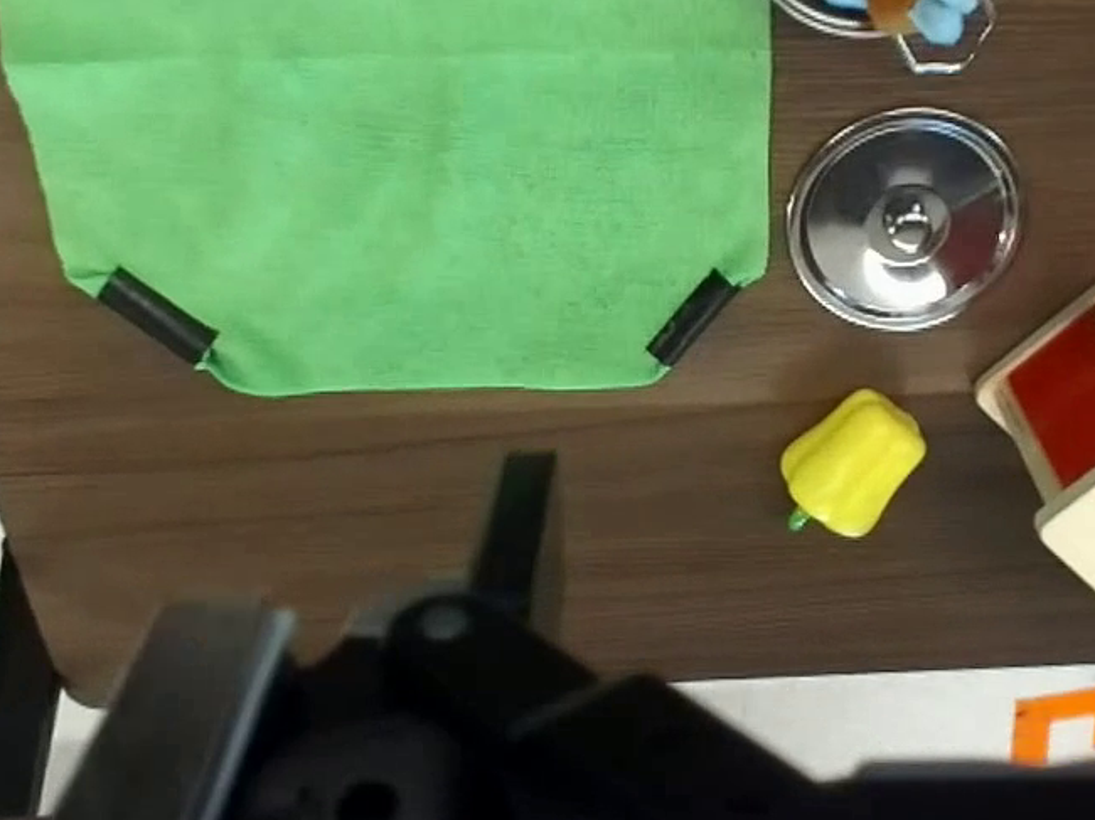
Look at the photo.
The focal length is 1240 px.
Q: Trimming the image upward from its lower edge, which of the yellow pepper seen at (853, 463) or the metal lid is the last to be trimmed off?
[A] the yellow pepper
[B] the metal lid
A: B
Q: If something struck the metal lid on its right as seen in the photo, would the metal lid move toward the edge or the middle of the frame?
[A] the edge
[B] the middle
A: B
